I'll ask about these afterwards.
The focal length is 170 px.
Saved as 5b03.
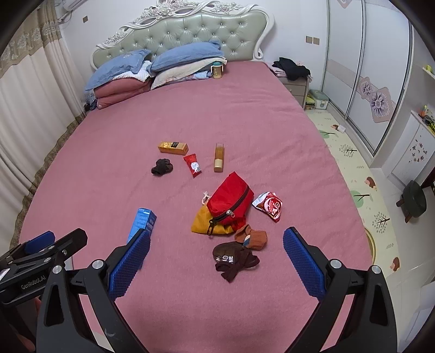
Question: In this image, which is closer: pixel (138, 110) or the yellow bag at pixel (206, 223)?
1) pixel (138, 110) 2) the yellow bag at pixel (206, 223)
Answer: 2)

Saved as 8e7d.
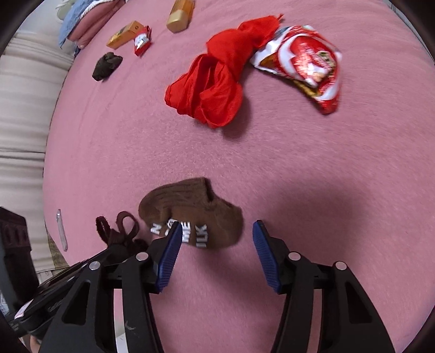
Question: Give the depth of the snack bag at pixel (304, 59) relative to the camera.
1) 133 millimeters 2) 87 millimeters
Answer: 2)

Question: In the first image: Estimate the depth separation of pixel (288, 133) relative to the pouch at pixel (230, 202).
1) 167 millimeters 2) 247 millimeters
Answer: 2)

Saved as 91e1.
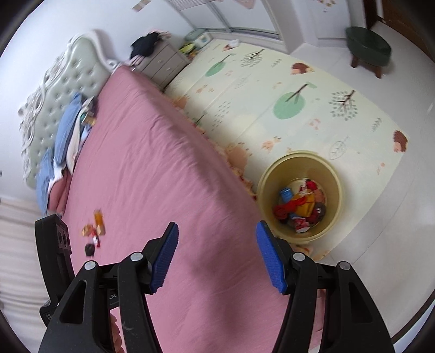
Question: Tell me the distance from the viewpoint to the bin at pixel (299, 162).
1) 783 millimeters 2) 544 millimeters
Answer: 2)

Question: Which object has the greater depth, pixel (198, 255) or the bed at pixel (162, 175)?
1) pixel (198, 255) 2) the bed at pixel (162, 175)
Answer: 2)

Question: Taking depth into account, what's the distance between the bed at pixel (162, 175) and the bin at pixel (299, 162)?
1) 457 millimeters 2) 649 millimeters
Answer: 1)

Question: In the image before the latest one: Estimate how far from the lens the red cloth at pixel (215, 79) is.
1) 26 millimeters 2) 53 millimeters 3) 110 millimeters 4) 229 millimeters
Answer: 3)

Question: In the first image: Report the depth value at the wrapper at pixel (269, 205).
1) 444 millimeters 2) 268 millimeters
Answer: 1)

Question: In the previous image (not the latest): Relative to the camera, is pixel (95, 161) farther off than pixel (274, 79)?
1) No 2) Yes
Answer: 2)

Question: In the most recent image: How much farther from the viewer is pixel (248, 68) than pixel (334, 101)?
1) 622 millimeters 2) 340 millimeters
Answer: 2)

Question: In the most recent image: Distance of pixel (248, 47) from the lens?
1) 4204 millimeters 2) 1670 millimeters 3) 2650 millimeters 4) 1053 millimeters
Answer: 4)

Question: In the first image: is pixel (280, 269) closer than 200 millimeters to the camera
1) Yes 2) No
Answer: 2)

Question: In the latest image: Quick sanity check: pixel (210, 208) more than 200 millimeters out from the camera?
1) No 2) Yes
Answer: 2)

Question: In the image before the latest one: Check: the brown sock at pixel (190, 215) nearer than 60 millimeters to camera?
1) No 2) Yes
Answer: 1)

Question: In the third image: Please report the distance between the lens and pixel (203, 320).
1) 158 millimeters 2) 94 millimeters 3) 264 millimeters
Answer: 3)

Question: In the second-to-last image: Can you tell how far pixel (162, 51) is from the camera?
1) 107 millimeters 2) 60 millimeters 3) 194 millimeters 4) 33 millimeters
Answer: 3)

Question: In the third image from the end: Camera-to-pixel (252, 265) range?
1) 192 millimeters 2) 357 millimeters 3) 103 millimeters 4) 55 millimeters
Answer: 2)

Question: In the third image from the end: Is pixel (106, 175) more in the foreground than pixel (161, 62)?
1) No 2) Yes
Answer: 2)

